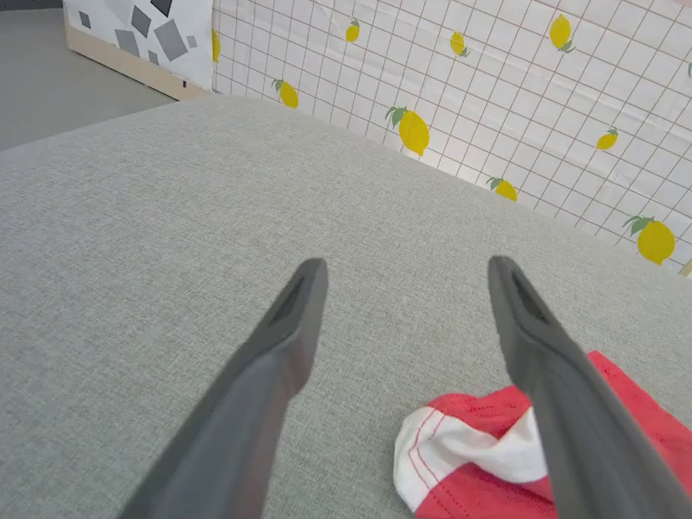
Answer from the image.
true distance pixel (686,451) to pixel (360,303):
7.5 inches
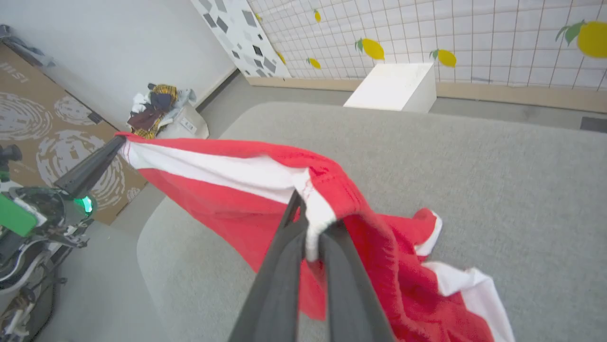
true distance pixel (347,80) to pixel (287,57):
13.2 inches
